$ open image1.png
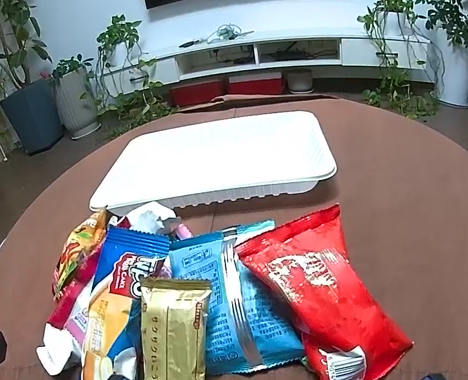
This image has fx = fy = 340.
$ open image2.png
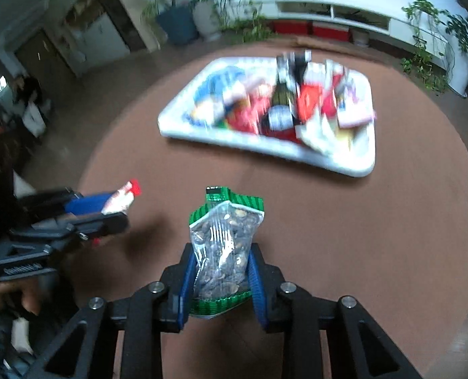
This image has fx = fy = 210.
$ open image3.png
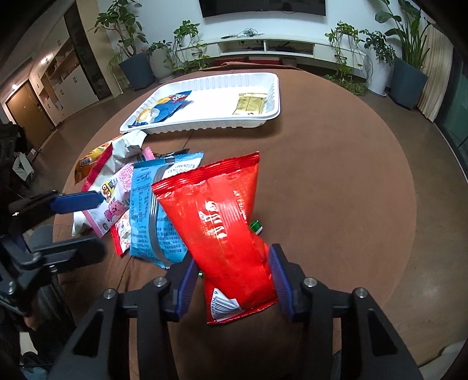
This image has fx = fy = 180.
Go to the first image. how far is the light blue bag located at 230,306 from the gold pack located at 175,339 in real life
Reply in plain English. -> The distance from the gold pack located at 175,339 to the light blue bag located at 230,306 is 1.6 inches.
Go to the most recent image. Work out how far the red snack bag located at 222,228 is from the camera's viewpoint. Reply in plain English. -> Measured from the camera, the red snack bag located at 222,228 is 4.5 inches away.
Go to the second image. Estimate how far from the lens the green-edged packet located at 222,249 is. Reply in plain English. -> The distance from the camera to the green-edged packet located at 222,249 is 4.3 inches.
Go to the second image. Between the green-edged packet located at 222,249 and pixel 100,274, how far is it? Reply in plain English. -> Between pixel 100,274 and the green-edged packet located at 222,249, the distance is 6.8 inches.
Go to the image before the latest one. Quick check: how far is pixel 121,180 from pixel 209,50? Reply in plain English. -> The distance from pixel 121,180 to pixel 209,50 is 72.9 inches.
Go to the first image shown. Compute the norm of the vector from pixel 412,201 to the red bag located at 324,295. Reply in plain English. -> Going straight from pixel 412,201 to the red bag located at 324,295 covers 8.5 inches.
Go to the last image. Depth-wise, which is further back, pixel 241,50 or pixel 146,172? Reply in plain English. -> Depth comparison of pixel 241,50 and pixel 146,172: the farther is pixel 241,50.
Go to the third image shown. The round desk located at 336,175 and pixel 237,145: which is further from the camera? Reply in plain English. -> Of the round desk located at 336,175 and pixel 237,145, the camera is farther from pixel 237,145.
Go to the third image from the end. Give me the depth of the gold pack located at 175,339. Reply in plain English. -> The z-distance from the camera to the gold pack located at 175,339 is 7.4 inches.
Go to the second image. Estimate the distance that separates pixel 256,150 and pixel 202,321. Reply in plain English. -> A straight line from pixel 256,150 to pixel 202,321 would be 6.8 inches long.
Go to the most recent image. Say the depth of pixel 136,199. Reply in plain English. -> The range from the camera to pixel 136,199 is 6.1 inches.
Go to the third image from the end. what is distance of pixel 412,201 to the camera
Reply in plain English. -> The camera depth at pixel 412,201 is 13.1 inches.
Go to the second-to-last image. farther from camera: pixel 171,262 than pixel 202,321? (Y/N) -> Y
